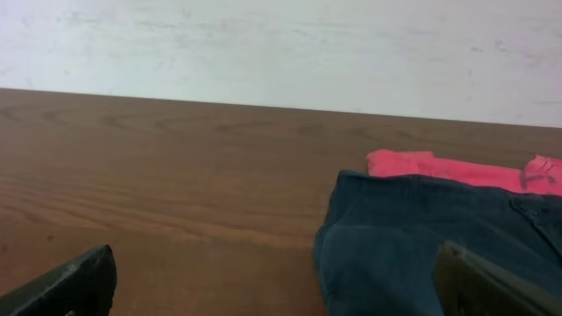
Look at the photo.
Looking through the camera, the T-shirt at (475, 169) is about 42 cm away.
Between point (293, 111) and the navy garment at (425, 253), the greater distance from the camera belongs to point (293, 111).
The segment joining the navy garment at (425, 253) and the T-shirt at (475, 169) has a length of 22 cm.
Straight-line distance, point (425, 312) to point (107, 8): 63 cm.
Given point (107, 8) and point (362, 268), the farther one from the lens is point (107, 8).
